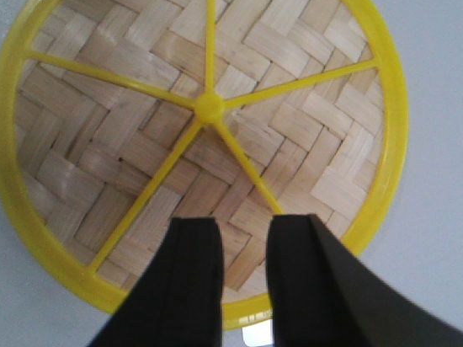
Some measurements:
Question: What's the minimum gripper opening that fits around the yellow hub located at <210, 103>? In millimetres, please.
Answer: 14 mm

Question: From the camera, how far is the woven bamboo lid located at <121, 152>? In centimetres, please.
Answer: 20 cm

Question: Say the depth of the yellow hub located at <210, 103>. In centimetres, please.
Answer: 20 cm

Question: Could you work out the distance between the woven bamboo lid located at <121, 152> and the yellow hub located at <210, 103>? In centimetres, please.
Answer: 5 cm

